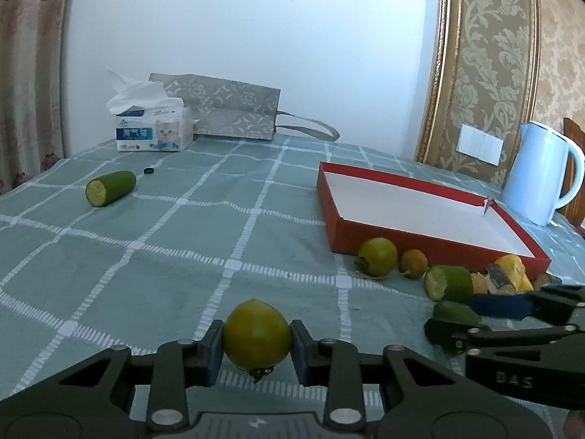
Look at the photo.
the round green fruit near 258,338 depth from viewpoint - 5.1 in
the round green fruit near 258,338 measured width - 1.3 in
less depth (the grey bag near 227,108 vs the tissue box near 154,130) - the tissue box
